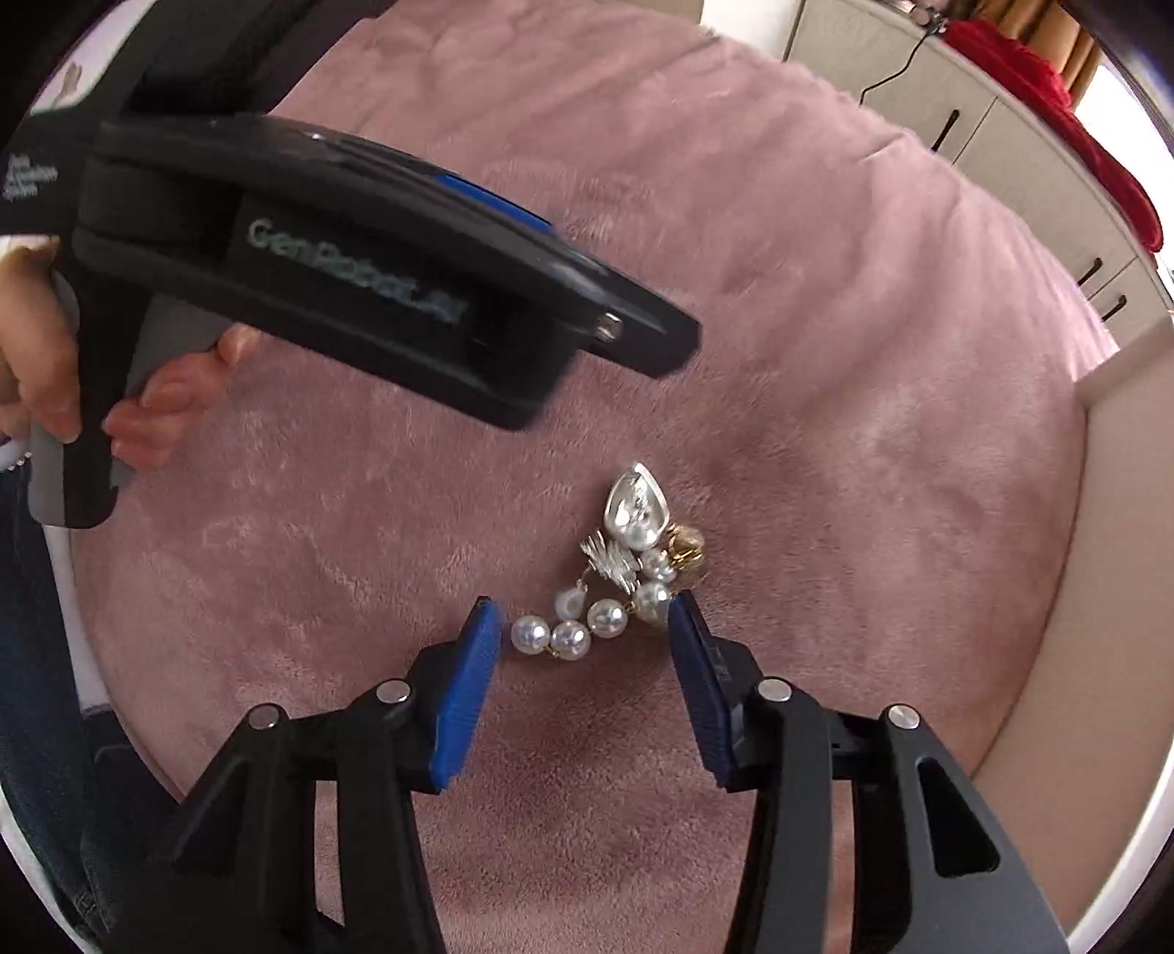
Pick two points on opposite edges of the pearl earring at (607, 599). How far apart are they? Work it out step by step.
Actual span ≈ 6.0 cm
Opposite edges: (564, 660), (669, 514)
Apparent span = √((669 − 564)² + (660 − 514)²) = 180 px
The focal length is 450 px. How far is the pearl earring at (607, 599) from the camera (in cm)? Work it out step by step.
Depth = focal length × actual span ÷ apparent span = 450 × 6.0 ÷ 180 = 15.0 cm
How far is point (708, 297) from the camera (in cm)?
17.7
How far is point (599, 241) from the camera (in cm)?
18.9
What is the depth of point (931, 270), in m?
0.173
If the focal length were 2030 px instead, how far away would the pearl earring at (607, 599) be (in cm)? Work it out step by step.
Depth = focal length × actual span ÷ apparent span = 2030 × 6.0 ÷ 180 = 67.7 cm
